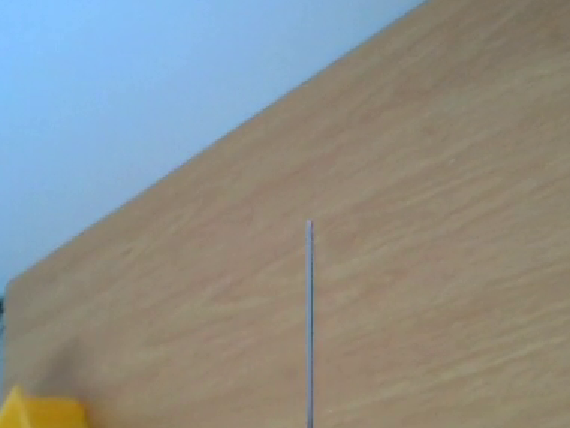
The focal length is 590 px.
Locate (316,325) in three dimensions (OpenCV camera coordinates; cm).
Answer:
(2.7, 9.4, 49.0)

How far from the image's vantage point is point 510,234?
1.321 ft

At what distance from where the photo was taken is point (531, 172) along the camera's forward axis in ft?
1.333

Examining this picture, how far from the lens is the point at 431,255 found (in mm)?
438

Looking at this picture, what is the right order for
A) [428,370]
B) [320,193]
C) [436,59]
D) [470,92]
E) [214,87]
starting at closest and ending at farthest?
1. [428,370]
2. [470,92]
3. [436,59]
4. [320,193]
5. [214,87]

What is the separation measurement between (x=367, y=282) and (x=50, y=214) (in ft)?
1.476

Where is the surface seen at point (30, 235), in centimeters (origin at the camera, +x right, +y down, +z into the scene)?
(-33.1, 2.9, 77.7)

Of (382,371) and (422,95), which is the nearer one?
(382,371)

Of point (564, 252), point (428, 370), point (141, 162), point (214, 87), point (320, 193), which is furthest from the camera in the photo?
point (141, 162)

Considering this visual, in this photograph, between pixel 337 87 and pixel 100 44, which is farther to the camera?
pixel 337 87

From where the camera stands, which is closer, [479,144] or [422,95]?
[479,144]

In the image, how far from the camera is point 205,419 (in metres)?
0.542

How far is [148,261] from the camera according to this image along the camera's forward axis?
0.671 m

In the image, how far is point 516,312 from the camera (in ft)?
1.258

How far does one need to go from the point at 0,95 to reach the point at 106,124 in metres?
0.098

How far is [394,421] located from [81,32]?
0.395 metres

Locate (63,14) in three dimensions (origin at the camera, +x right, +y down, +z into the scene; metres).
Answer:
(-0.173, -0.156, 0.482)

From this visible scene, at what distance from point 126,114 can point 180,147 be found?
77mm

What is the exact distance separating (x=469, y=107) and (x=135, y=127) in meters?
0.335

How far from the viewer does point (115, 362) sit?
2.158 ft

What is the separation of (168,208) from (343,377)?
0.311 m

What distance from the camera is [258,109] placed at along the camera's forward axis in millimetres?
618

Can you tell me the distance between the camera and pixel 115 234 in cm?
73.0
